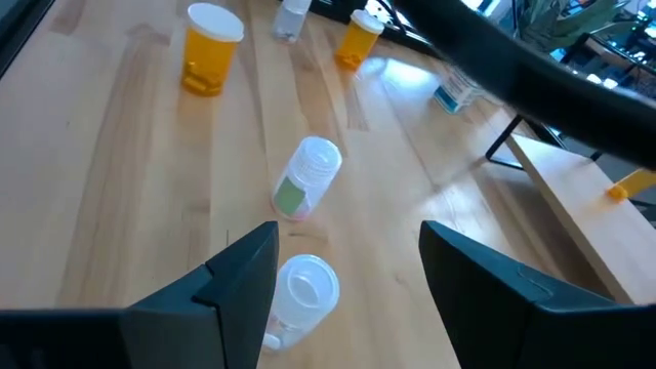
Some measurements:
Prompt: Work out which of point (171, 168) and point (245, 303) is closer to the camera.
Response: point (245, 303)

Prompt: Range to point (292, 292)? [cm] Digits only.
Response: 15.9

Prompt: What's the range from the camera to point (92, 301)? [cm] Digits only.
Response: 17.4

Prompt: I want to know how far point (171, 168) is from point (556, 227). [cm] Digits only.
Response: 46.9

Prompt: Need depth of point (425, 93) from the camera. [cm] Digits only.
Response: 53.9

